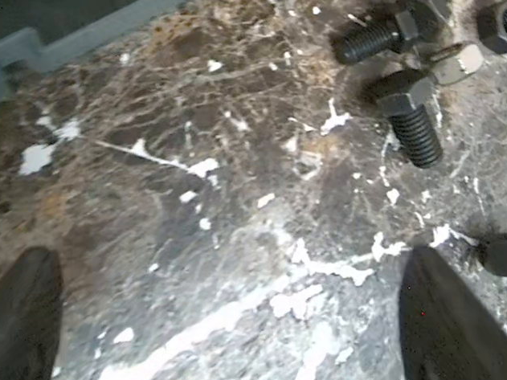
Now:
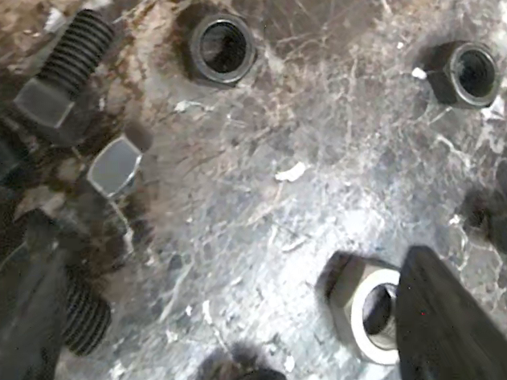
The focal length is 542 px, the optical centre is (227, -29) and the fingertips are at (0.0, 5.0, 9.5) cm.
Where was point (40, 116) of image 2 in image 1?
[440, 12]
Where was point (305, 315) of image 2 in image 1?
out of view
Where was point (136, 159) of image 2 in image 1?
[482, 60]
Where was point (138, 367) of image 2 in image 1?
[437, 199]
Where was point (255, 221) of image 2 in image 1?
[506, 144]
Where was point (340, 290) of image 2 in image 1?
out of view
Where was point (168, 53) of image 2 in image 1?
[469, 18]
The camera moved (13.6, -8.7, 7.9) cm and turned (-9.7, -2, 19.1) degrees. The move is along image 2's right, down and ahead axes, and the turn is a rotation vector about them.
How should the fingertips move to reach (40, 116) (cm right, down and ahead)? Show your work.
Same point in image 1: (440, 12)
Lens distortion: small
With the camera's turn undone = (440, 12) rotated by (9.7, 2, -19.1) degrees = (451, -156)
Disparity in x = 451 − 40 = 411 px
Pixels from centre = 451 − 227 = 224 px
Depth = (focal length × move right − pixels from centre × move ahead) / disparity = (542 × 13.6 − 224 × 7.9) / 411 = (7371.2 − 1769.6) / 411 = 5601.6 / 411 = 13.6 cm
Right of the camera ≈ -4.7 cm
Down from the camera ≈ 3.4 cm
Offset = (right, down, depth) − fingertips = (-4.7, 3.4, 13.6) − (0.0, 5.0, 9.5) = (-4.7, -1.6, 4.1) cm
Would closing now pinch that exact spot? no
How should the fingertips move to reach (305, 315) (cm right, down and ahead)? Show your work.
Same point in image 1: out of view, so can't triangulate
Estimated depth ≈ 16.3 cm
Right of the camera ≈ 2.4 cm
Down from the camera ≈ 9.7 cm
Offset = (right, down, depth) − fingertips = (2.4, 9.7, 16.3) − (0.0, 5.0, 9.5) = (2.4, 4.7, 6.8) cm
Would closing now pinch that exact spot? no
